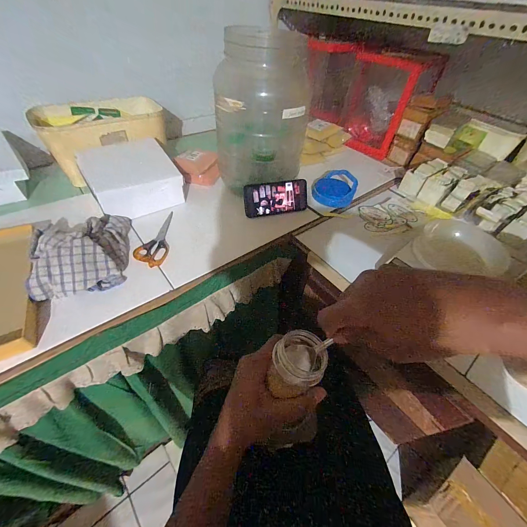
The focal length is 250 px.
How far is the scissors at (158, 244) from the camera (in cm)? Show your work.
Edge pixels: (173, 213), (132, 255)
True size across the view ≈ 12.8 cm
Size in pixels = sqrt((173 - 132)^2 + (255 - 213)^2) = 59 px
Distance = focal length * true size / size in pixels = 250 * 12.8 / 59 = 54.2 cm
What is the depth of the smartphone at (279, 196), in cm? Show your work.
Edge pixels: (243, 202), (307, 195)
True size across the view ≈ 16.0 cm
Size in pixels = sqrt((307 - 243)^2 + (202 - 195)^2) = 64 px
Distance = focal length * true size / size in pixels = 250 * 16.0 / 64 = 62.5 cm
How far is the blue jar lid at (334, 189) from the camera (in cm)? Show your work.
Edge pixels: (311, 188), (357, 188)
True size across the view ≈ 12.7 cm
Size in pixels = 357 - 311 = 46 px
Distance = focal length * true size / size in pixels = 250 * 12.7 / 46 = 69.0 cm
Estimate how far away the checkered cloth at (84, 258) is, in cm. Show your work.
Edge pixels: (29, 258), (129, 258)
True size across the view ≈ 18.8 cm
Size in pixels = 129 - 29 = 100 px
Distance = focal length * true size / size in pixels = 250 * 18.8 / 100 = 47.0 cm
